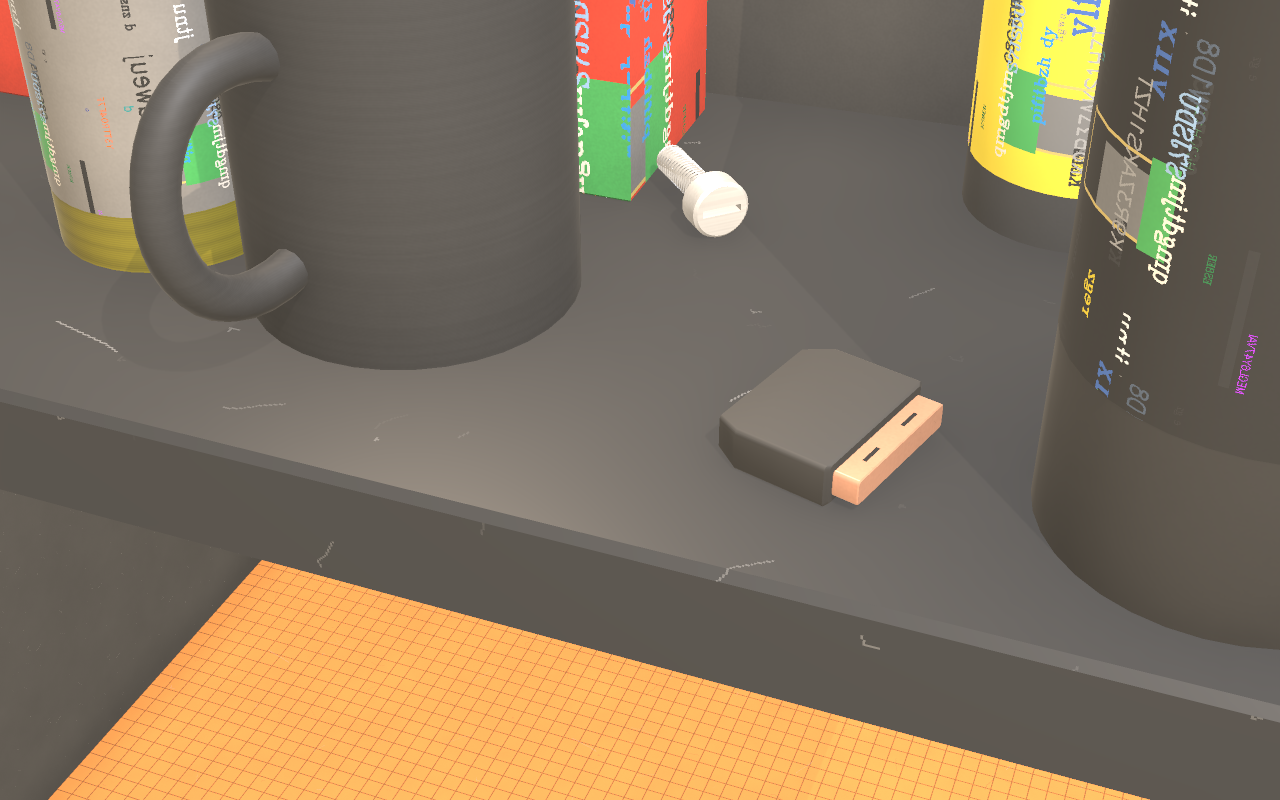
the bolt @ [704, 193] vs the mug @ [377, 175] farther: The bolt
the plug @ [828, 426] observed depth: 337 mm
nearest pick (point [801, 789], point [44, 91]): Point [44, 91]
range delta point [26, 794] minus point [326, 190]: 852 mm
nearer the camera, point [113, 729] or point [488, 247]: Point [488, 247]
